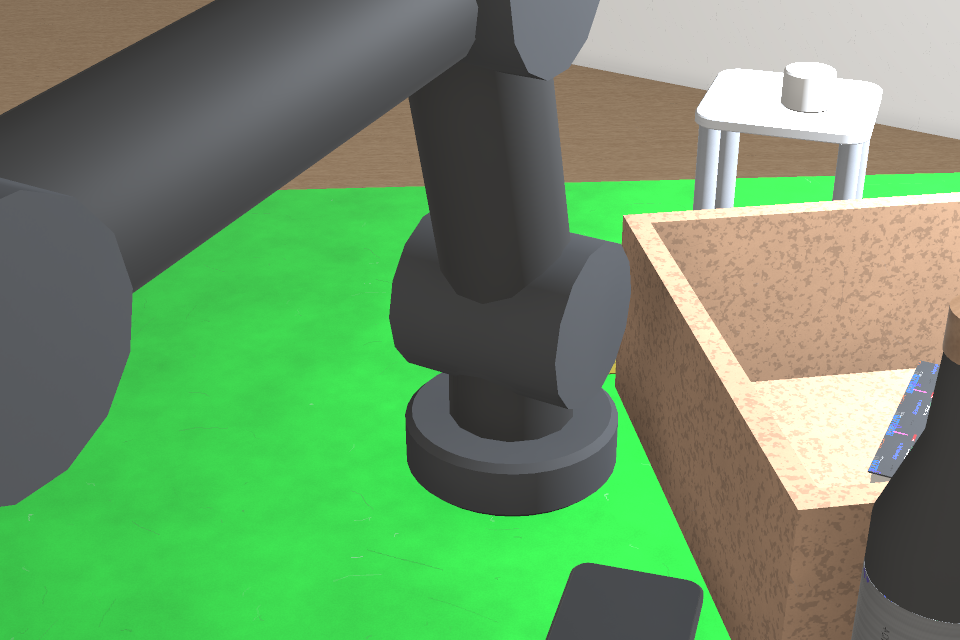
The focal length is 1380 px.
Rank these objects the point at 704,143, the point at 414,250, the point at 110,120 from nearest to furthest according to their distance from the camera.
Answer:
the point at 110,120 → the point at 414,250 → the point at 704,143

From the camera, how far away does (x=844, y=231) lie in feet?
2.763

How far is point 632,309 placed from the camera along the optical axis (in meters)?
0.824

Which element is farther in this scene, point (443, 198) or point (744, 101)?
point (744, 101)

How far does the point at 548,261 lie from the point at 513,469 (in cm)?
11.7

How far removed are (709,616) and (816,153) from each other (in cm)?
259.4

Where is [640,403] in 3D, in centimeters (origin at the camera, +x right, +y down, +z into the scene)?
(9.5, 5.0, 82.2)

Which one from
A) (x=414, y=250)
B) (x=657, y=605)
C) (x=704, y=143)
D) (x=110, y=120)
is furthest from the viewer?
(x=704, y=143)

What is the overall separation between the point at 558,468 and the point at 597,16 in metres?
3.013

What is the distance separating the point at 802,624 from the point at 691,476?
138 mm

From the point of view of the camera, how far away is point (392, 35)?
1.772 ft

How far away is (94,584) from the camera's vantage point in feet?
2.348

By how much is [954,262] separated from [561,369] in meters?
0.300

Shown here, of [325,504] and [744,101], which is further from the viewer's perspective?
[744,101]

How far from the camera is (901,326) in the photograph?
2.892 ft

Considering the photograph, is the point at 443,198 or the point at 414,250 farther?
the point at 414,250

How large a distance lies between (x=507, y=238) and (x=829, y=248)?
0.828ft

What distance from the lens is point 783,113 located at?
3.166 ft

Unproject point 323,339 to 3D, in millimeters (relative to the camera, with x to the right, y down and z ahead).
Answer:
(-107, 13, 943)

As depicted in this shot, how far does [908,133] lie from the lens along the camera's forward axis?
10.676ft

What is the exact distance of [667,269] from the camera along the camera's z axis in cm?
76.4

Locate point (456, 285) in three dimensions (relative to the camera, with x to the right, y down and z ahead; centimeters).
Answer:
(-1.2, -1.8, 72.5)

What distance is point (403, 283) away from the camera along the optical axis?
744 mm
